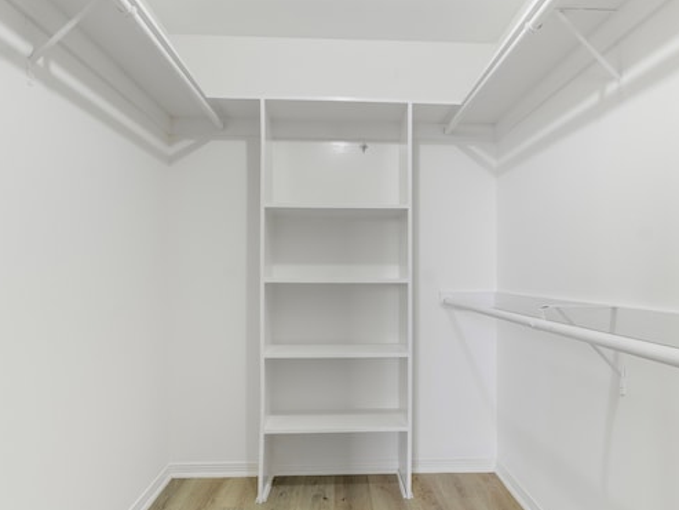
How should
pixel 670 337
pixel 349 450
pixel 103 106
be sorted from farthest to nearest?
pixel 349 450 > pixel 103 106 > pixel 670 337

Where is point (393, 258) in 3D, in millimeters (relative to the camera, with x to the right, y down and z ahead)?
(297, 20, 2205)

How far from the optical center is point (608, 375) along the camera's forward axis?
1283mm

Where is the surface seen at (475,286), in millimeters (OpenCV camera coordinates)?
(756, 172, 2208)

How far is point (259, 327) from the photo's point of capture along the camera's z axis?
2.16 m

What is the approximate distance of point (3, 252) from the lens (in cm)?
112

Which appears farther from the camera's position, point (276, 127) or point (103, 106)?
point (276, 127)

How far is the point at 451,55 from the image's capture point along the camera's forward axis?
7.36 feet

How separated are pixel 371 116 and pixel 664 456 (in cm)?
182

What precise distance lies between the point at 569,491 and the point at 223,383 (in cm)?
165

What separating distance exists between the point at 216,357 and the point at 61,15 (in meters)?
1.57

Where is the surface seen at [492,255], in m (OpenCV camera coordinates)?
(0.85, 0.00, 2.22)

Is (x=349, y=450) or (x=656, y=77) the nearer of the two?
(x=656, y=77)

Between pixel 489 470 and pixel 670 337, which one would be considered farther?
pixel 489 470

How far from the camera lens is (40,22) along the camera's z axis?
50.1 inches

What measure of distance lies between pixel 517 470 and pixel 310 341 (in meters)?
1.20

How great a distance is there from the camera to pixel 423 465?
85.2 inches

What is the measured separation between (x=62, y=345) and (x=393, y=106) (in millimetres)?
1681

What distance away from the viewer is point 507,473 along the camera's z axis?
79.7 inches

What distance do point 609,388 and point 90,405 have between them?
177cm

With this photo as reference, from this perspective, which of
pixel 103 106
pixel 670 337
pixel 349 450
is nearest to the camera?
pixel 670 337

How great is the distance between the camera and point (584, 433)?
1.40 m

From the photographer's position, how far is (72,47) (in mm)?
1414
